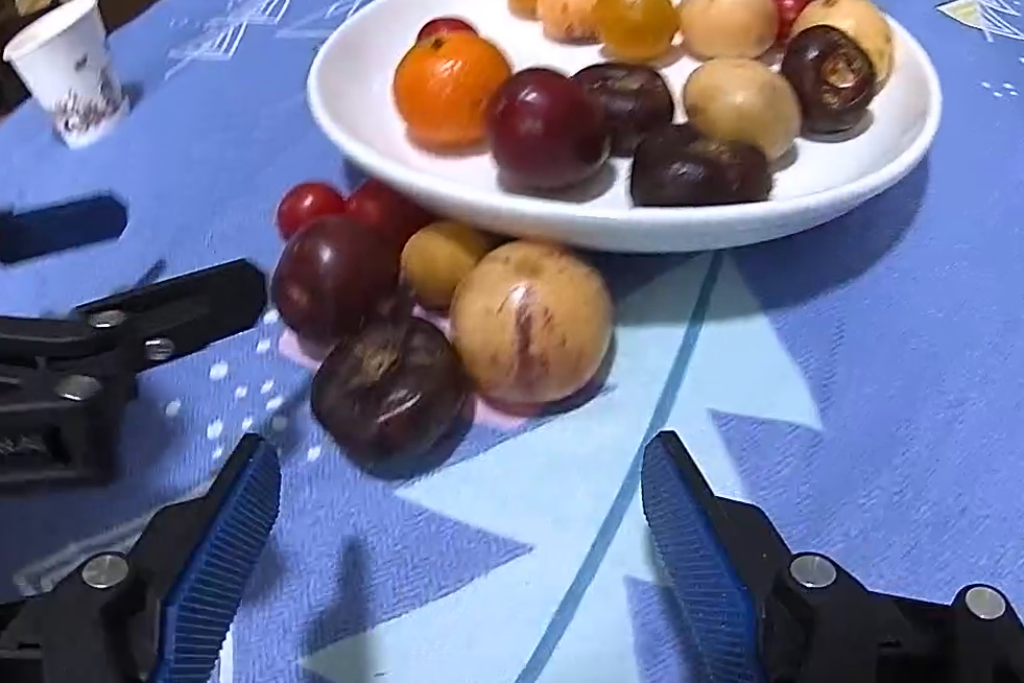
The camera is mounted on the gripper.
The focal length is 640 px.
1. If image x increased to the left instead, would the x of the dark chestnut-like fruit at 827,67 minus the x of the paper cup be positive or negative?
Negative
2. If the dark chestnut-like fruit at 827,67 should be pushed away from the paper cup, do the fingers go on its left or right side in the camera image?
Left
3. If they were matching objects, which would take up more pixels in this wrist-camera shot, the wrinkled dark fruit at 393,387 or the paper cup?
The wrinkled dark fruit
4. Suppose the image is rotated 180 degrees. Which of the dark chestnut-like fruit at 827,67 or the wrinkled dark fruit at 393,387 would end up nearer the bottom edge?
The dark chestnut-like fruit
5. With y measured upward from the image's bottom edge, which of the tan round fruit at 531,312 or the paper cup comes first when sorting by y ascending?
The tan round fruit
